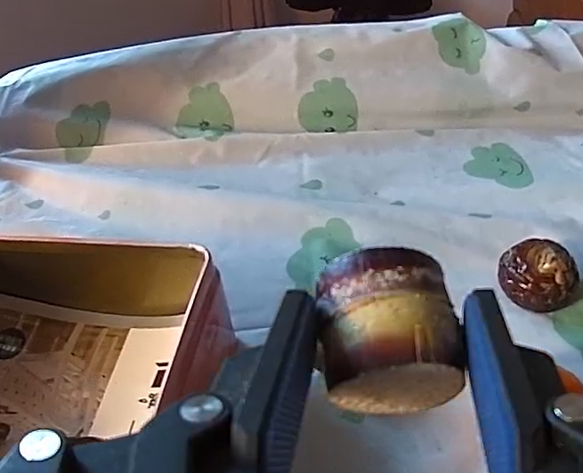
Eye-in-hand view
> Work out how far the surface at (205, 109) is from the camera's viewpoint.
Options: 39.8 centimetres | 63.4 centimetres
39.8 centimetres
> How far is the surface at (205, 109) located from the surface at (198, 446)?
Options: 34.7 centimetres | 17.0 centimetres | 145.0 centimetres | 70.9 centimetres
34.7 centimetres
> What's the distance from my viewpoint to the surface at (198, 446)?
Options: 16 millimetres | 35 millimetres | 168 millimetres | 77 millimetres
77 millimetres
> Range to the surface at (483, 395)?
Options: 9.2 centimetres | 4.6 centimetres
9.2 centimetres
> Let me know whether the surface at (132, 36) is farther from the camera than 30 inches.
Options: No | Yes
Yes
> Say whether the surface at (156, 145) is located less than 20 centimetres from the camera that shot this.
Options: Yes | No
No
